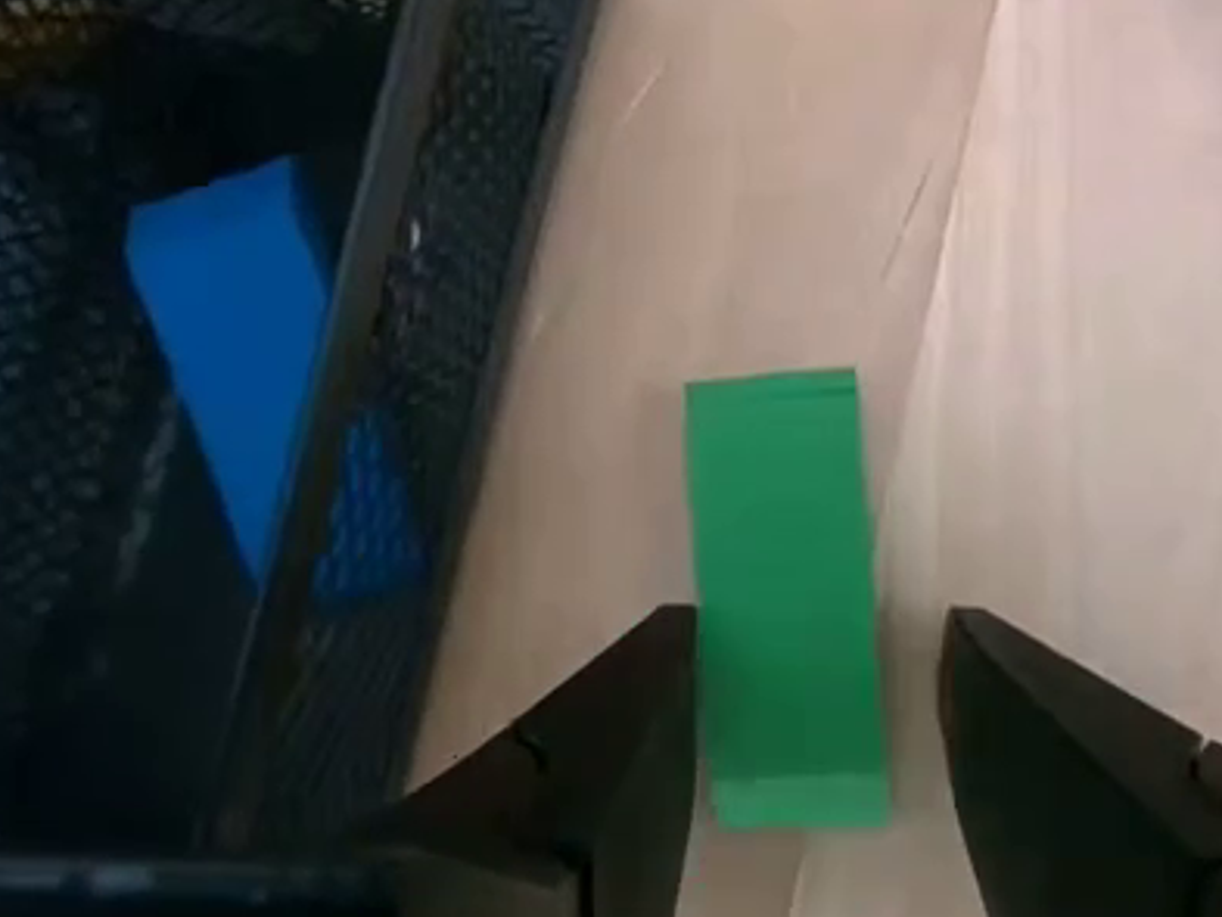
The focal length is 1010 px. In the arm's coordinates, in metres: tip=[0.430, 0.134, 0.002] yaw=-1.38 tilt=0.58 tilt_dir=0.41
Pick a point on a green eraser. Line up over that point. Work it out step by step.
Green eraser: at (782, 598)
Spot straight below the gripper: (809, 659)
Offset right in the picture: about -0.003 m
Offset up in the picture: about 0.007 m
Picture right, in the arm's axes = (cos(yaw), sin(yaw)) = (cos(-1.38), sin(-1.38)) = (0.190, -0.982)
Picture up, in the arm's axes = (-sin(yaw), cos(yaw)) = (0.982, 0.190)
Move = offset right * picture right + offset up * picture up = -0.003 * (0.190, -0.982) + 0.007 * (0.982, 0.190) = (0.006, 0.004) m
Target = tip + move = (0.430, 0.134) + (0.006, 0.004) = (0.436, 0.138) m
Distance to move = sqrt(0.006^2 + 0.004^2) = 0.007 m
Lined up before moving (within 0.02 m)? 0.007 < 0.02, so yes
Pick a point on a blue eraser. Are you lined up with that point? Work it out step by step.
Blue eraser: at (272, 349)
Spot straight below the gripper: (809, 659)
Offset right in the picture: about -0.060 m
Offset up in the picture: about 0.035 m
Picture right, in the arm's axes = (cos(yaw), sin(yaw)) = (cos(-1.38), sin(-1.38)) = (0.190, -0.982)
Picture up, in the arm's axes = (-sin(yaw), cos(yaw)) = (0.982, 0.190)
Move = offset right * picture right + offset up * picture up = -0.060 * (0.190, -0.982) + 0.035 * (0.982, 0.190) = (0.023, 0.066) m
Target = tip + move = (0.430, 0.134) + (0.023, 0.066) = (0.453, 0.200) m
Distance to move = sqrt(0.023^2 + 0.066^2) = 0.070 m
Lined up (within 0.02 m)? 0.070 >= 0.02, so no
